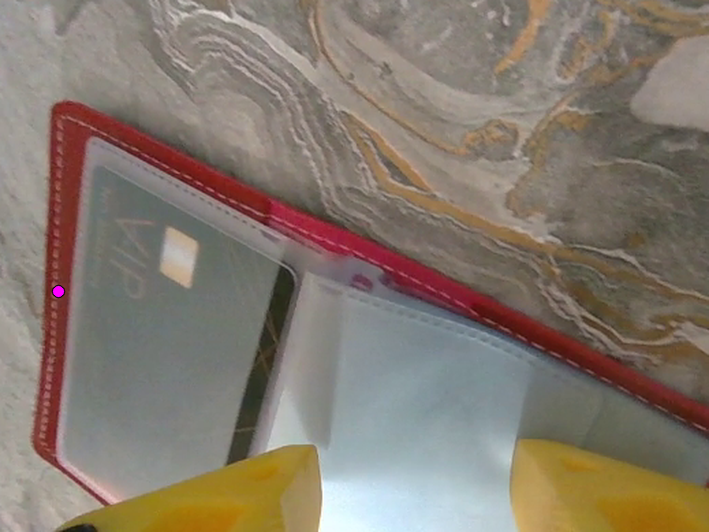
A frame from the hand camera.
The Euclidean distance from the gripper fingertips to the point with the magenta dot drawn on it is 4.2 in.
